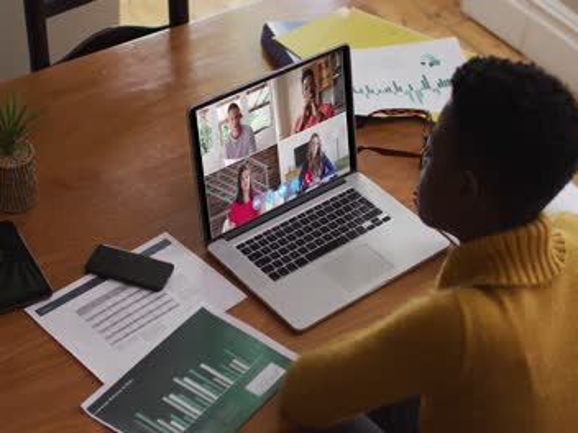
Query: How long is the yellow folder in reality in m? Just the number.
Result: 0.30
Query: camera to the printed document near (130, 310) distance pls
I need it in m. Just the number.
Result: 2.25
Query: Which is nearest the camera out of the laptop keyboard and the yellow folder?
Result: laptop keyboard
